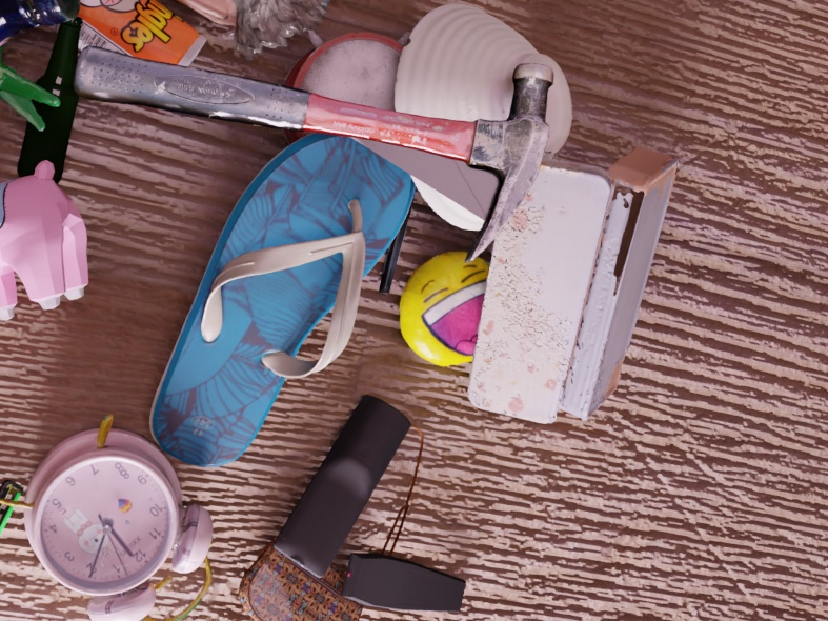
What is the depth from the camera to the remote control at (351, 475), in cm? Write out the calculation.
Opposite edges: (388, 403), (295, 562)
Real size across the view ≈ 14.3 cm
Size in the image = √((388 − 295)² + (562 − 403)²) = 184 px
Focal length ≈ 970 px
Distance from the camera = focal length × real size / size in the image = 970 × 14.3 / 184 = 75.4 cm
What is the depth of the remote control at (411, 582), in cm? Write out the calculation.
Opposite edges: (346, 574), (462, 597)
Real size across the view ≈ 9.3 cm
Size in the image = √((462 − 346)² + (597 − 574)²) = 118 px
Distance from the camera = focal length × real size / size in the image = 970 × 9.3 / 118 = 76.4 cm
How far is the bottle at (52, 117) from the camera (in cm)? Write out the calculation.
Opposite edges: (64, 22), (31, 174)
Real size across the view ≈ 11.1 cm
Size in the image = √((64 − 31)² + (174 − 22)²) = 156 px
Distance from the camera = focal length × real size / size in the image = 970 × 11.1 / 156 = 69.0 cm
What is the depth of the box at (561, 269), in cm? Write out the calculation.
Opposite edges: (621, 158), (546, 424)
Real size across the view ≈ 21.4 cm
Size in the image = √((621 − 546)² + (424 − 158)²) = 276 px
Distance from the camera = focal length × real size / size in the image = 970 × 21.4 / 276 = 75.2 cm
